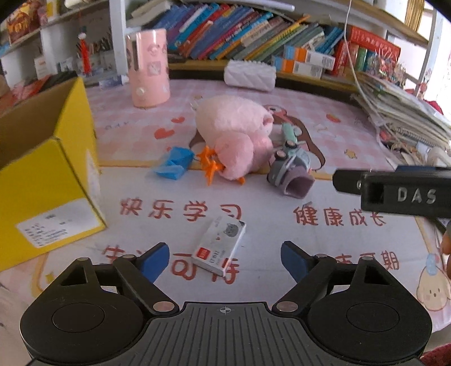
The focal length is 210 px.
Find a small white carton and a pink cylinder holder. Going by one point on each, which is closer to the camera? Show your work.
Small white carton: pixel (220, 247), depth ~ 17.8 cm
Pink cylinder holder: pixel (148, 68), depth ~ 32.3 cm
Compare the depths: 17.8 < 32.3
Closer: small white carton
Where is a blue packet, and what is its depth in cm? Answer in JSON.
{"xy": [173, 163], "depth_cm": 23.9}
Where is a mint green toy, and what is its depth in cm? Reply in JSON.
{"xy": [289, 132], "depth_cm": 29.6}
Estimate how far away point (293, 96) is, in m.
0.470
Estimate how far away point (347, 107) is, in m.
0.480
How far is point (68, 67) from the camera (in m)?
0.572
